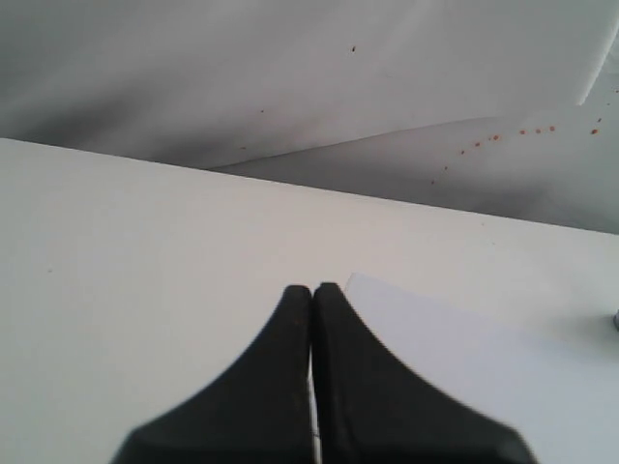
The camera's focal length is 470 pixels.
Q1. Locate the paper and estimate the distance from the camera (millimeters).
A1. column 484, row 362, 474 millimeters

